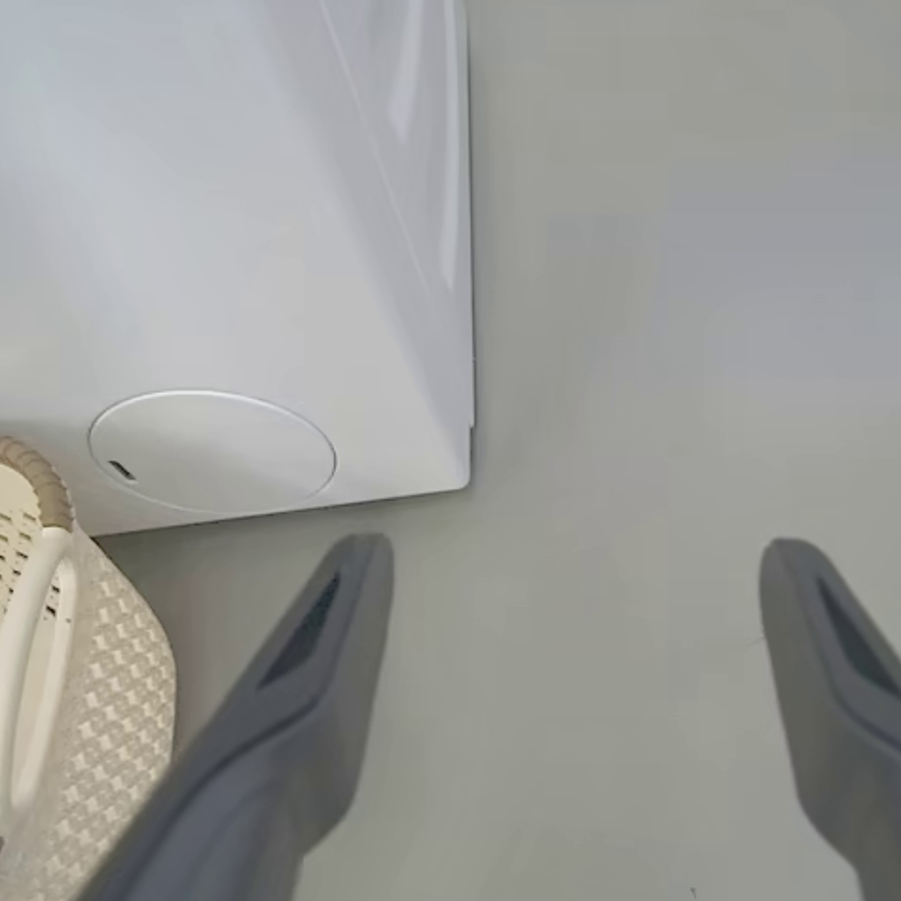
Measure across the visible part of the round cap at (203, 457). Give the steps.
Actual size ≈ 10.8 cm
Edges: (91, 457), (336, 457)
Apparent size = 336 − 91 = 245 px
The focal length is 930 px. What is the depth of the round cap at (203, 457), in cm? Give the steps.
Depth = focal length × actual size ÷ apparent size = 930 × 10.8 ÷ 245 = 41.0 cm
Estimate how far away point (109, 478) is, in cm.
42.8
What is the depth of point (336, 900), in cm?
38.0
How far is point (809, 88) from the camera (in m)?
0.598
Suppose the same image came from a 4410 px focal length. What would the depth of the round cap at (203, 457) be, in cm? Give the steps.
Depth = focal length × actual size ÷ apparent size = 4410 × 10.8 ÷ 245 = 194.4 cm
